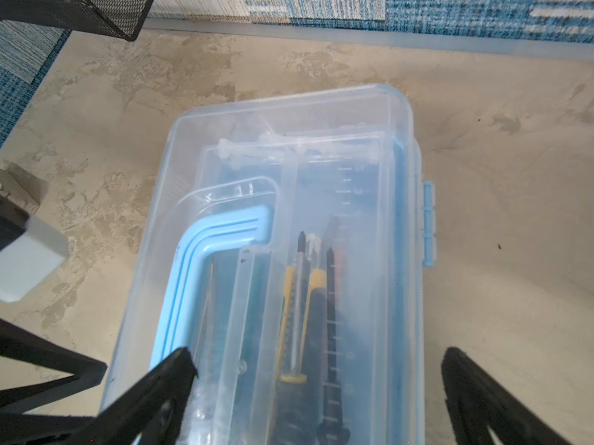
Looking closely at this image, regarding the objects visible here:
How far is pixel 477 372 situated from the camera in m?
0.076

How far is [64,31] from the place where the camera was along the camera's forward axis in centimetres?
57.1

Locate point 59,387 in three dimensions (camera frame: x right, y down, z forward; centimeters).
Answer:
(-16.3, 10.7, 19.2)

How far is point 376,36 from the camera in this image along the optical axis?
0.960 ft

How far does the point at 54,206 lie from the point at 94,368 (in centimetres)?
30.5

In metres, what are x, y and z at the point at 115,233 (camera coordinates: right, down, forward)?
(-0.223, 0.012, 0.339)

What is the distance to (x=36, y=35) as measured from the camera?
541 millimetres

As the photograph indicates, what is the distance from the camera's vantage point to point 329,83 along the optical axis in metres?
0.286

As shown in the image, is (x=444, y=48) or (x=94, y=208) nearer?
(x=444, y=48)

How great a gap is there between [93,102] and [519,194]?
58.0 centimetres

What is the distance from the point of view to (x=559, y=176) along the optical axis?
0.613 ft

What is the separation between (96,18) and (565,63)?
0.452 m

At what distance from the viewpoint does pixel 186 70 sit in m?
0.376

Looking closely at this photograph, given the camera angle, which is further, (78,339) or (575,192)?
(78,339)

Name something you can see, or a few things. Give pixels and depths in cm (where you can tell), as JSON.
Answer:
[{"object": "yellow utility knife", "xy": [292, 303]}, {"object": "blue handle", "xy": [209, 248], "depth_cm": 15.8}]

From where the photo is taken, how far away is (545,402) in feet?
0.521

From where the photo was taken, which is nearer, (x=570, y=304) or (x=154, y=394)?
(x=154, y=394)

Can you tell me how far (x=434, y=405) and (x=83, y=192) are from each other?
0.473 meters
